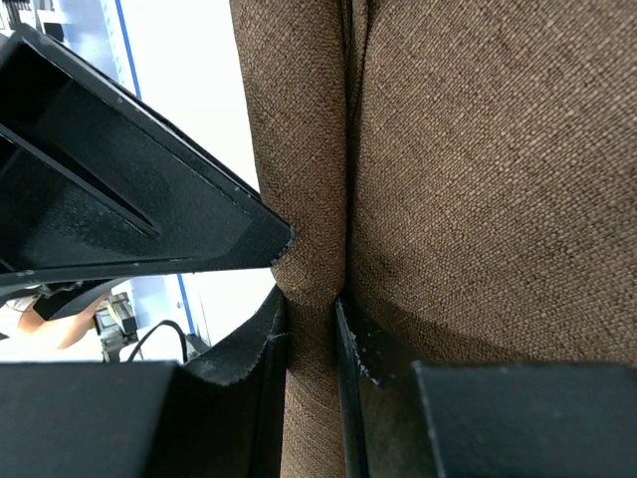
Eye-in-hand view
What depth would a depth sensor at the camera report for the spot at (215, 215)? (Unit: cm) About 10.4 cm.
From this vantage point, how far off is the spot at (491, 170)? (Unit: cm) About 9.8 cm.
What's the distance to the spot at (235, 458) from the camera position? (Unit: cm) About 6.1 cm.
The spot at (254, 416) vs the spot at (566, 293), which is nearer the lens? The spot at (254, 416).
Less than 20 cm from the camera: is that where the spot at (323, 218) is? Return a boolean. True
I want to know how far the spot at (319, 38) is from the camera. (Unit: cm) About 11.4 cm.
